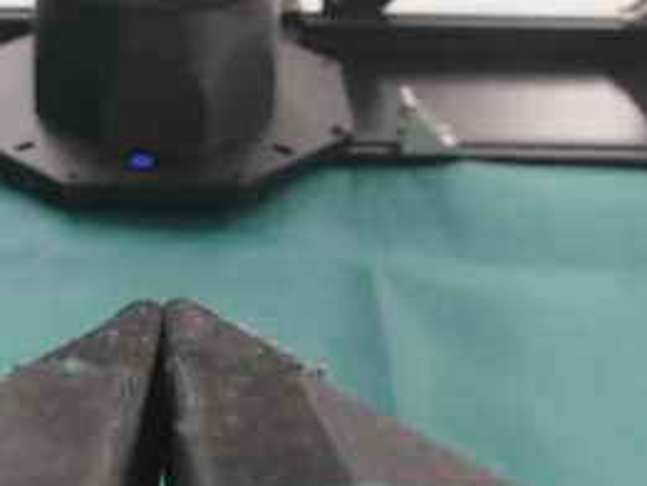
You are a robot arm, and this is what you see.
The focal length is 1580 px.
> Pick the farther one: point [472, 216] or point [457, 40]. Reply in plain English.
Looking at point [472, 216] and point [457, 40], the one further back is point [457, 40].
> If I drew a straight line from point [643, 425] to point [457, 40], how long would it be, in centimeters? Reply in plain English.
The distance of point [643, 425] from point [457, 40] is about 84.4 cm.
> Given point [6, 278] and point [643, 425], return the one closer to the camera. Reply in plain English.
Out of point [6, 278] and point [643, 425], closest to the camera is point [643, 425].
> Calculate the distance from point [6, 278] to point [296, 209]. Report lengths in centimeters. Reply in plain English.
The direct distance between point [6, 278] and point [296, 209] works out to 14.9 cm.
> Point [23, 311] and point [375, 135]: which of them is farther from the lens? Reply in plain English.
Between point [23, 311] and point [375, 135], the object deeper in the scene is point [375, 135].
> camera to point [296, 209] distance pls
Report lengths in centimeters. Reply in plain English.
Along the camera's viewing axis, point [296, 209] is 76.9 cm out.
